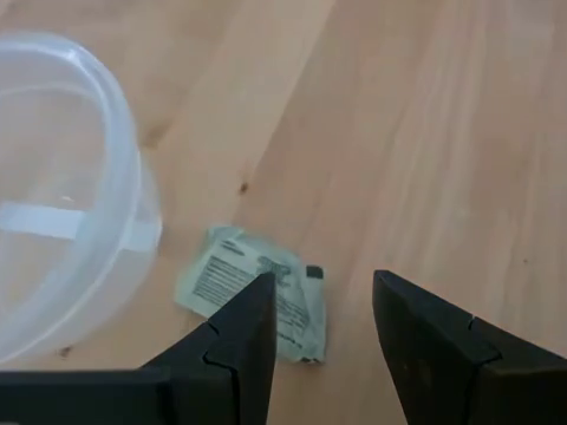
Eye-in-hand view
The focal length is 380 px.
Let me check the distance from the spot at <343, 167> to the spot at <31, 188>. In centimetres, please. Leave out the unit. 12.3
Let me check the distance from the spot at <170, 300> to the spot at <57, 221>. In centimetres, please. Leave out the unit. 5.6
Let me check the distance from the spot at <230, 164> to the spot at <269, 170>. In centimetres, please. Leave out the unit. 1.7
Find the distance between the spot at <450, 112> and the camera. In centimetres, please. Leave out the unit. 15.1
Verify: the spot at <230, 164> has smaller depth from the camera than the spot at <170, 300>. no
